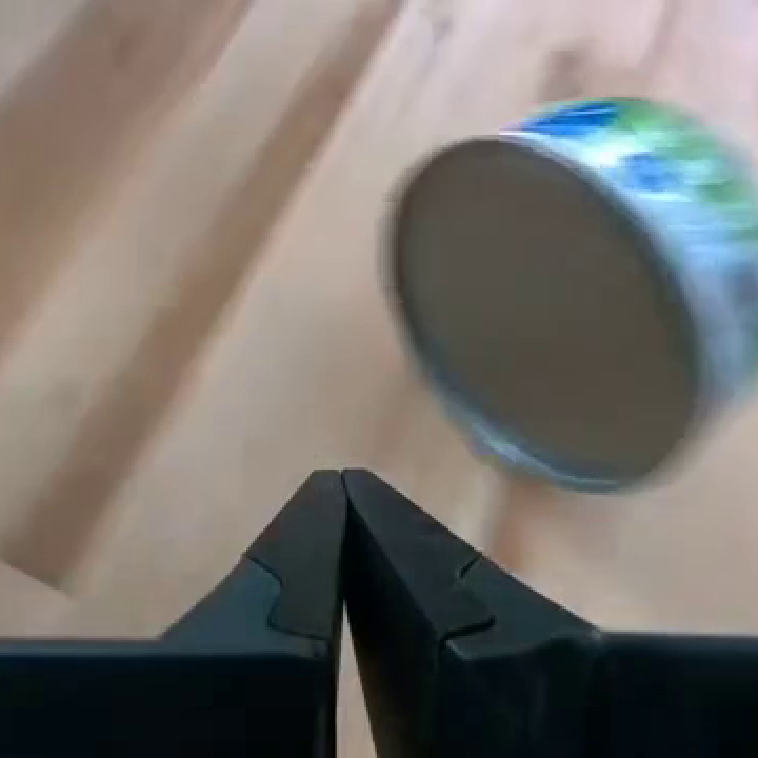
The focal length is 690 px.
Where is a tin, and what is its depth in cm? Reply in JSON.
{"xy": [592, 295], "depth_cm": 13.1}
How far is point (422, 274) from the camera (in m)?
0.162
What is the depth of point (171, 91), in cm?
20.8
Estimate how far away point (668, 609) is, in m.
0.185
